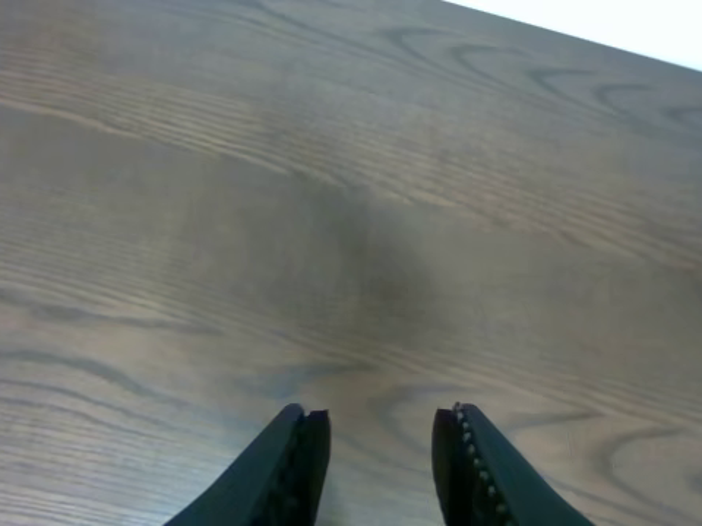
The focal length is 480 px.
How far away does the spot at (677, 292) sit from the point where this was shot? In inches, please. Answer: Its depth is about 19.4 inches.
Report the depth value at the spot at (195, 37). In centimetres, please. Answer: That's 57.8 centimetres.
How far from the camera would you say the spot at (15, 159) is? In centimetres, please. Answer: 48.3 centimetres from the camera.
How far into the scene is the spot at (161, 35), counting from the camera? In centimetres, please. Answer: It's about 57.3 centimetres away.
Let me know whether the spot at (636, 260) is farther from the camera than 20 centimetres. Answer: yes
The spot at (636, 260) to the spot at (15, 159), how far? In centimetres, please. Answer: Around 65.3 centimetres.
